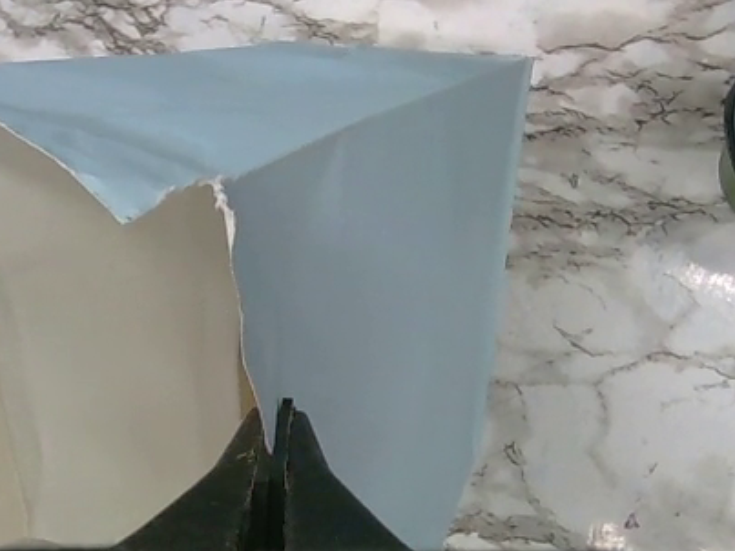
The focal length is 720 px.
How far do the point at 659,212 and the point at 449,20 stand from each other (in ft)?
0.515

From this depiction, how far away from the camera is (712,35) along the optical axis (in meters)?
0.384

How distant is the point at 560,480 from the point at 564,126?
7.52 inches

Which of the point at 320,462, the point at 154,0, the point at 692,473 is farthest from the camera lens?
the point at 154,0

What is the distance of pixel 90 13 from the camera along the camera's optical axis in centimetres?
49.1

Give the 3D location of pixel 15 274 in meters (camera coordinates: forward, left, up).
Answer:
(0.213, 0.108, 0.001)

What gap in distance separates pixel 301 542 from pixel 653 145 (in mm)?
359

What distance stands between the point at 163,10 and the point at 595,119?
282 millimetres

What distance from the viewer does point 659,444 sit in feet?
1.240

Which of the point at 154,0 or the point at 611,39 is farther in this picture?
the point at 154,0

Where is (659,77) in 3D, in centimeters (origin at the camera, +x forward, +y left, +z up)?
(38.9, -14.9, 10.1)

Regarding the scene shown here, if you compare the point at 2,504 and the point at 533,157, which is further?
the point at 533,157

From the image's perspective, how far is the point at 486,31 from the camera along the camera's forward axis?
1.364ft

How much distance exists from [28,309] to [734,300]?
1.081 feet

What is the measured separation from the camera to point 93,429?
0.226m

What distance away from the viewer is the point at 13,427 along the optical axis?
0.722 ft

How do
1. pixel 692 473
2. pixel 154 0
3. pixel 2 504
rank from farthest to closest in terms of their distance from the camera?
pixel 154 0, pixel 692 473, pixel 2 504

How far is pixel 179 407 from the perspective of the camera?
0.227m

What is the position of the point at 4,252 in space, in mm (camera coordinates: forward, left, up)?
(209, 110, 7)

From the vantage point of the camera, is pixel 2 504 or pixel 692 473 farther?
pixel 692 473

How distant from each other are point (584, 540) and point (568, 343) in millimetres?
107

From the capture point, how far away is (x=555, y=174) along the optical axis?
40.1cm

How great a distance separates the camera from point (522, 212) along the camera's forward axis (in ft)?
1.328
